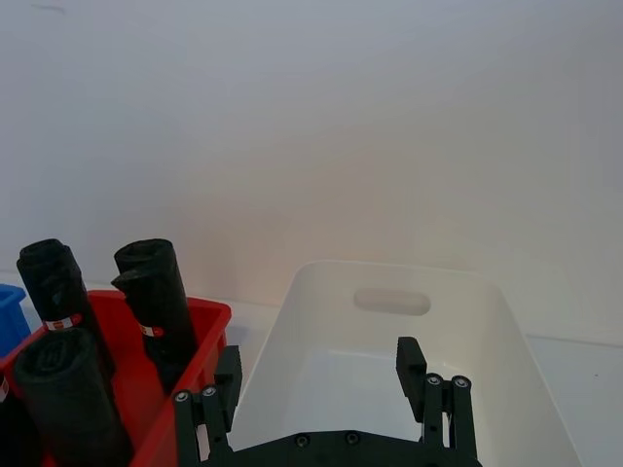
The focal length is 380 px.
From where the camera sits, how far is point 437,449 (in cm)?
11.1

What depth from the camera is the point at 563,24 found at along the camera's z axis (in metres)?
0.312

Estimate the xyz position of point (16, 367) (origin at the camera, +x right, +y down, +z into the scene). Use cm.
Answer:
(-16.3, 7.4, 21.1)

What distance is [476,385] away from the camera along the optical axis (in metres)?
0.370

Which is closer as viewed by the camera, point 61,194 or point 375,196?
point 375,196

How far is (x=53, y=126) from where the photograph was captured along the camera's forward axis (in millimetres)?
457

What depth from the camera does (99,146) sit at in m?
0.456

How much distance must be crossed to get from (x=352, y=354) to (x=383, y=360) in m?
0.033

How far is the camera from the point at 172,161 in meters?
0.446

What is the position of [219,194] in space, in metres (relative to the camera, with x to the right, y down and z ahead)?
(-0.107, -0.047, 0.455)

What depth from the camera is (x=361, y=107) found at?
376mm

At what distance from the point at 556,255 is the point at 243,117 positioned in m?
0.362

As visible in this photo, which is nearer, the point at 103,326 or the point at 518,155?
the point at 518,155

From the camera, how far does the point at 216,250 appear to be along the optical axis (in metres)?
0.495

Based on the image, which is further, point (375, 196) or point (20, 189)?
point (20, 189)

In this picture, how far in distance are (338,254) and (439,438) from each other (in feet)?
1.129

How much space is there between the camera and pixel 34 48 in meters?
0.417

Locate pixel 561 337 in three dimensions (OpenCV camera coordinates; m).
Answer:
(0.299, 0.123, 0.452)

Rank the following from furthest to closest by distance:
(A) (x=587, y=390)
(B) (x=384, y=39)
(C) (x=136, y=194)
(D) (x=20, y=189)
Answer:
(D) (x=20, y=189) > (C) (x=136, y=194) > (A) (x=587, y=390) > (B) (x=384, y=39)

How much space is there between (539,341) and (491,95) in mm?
297

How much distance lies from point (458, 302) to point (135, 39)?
16.62 inches

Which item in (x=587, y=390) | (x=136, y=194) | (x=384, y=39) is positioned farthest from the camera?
(x=136, y=194)

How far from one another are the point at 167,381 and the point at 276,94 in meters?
0.301
